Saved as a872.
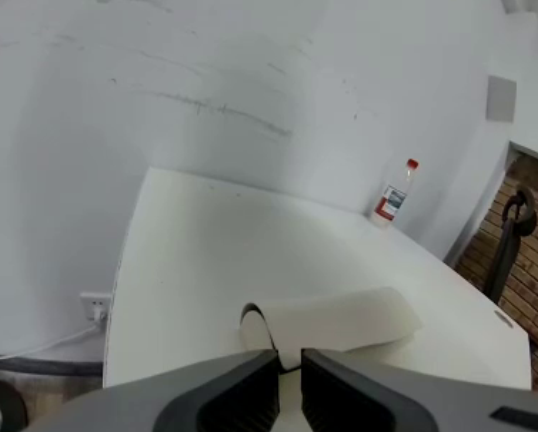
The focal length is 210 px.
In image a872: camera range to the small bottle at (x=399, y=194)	574 mm
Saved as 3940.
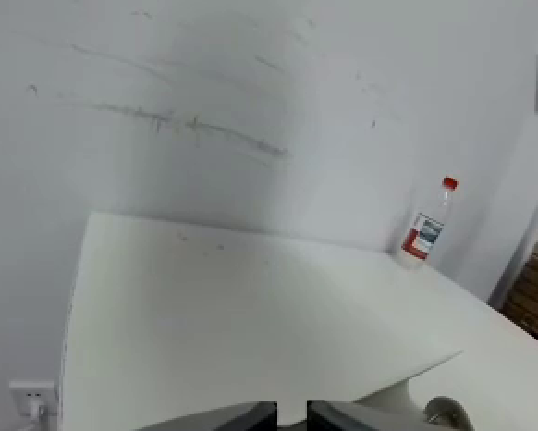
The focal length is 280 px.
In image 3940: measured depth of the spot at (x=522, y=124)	854 mm
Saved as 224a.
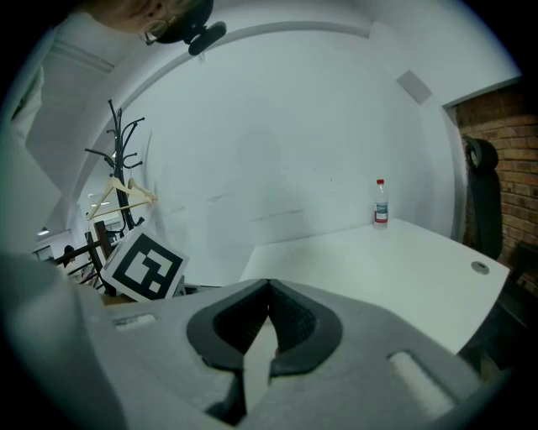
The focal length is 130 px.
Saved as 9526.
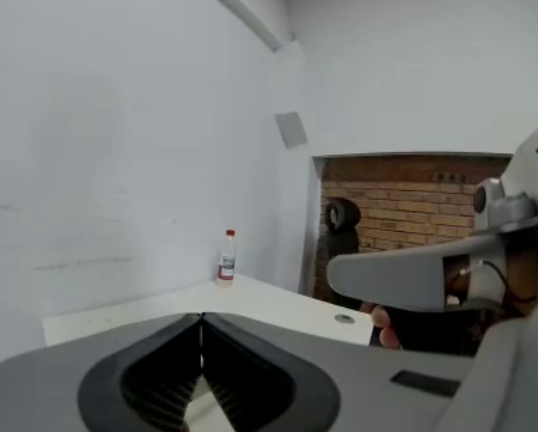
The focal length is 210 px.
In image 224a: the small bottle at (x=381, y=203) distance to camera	457 mm
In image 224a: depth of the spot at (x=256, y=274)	412 mm
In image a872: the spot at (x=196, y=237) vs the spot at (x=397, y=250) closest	the spot at (x=196, y=237)
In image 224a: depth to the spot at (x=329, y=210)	593 mm
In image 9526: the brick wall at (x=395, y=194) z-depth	1292 mm
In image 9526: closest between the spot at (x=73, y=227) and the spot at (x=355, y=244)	the spot at (x=73, y=227)
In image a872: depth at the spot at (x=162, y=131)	382 mm
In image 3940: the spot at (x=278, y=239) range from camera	486 mm
